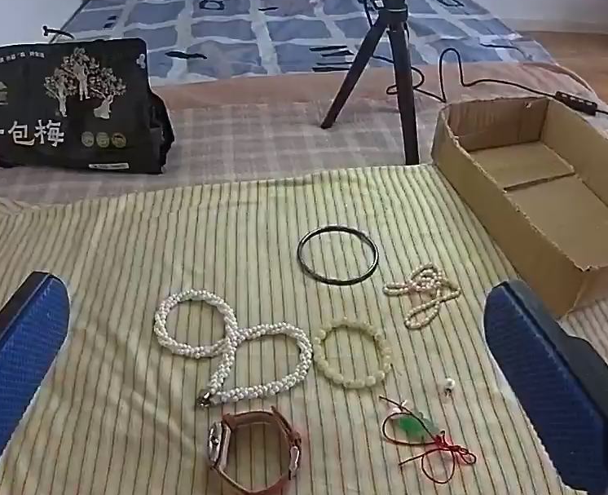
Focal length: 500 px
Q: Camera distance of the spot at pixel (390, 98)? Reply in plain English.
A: Around 66.0 cm.
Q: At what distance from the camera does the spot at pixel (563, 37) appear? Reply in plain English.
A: About 179.6 cm.
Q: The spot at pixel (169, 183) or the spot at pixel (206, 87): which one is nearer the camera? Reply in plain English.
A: The spot at pixel (169, 183).
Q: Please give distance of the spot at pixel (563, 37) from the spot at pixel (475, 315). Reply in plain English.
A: Roughly 194.0 cm.
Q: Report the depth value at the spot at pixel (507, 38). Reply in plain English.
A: The camera is 90.1 cm from the spot at pixel (507, 38).
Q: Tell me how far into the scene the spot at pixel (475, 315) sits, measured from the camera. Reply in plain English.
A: I'd say 38.6 cm.
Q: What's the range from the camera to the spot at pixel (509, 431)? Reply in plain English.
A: 31.2 cm.
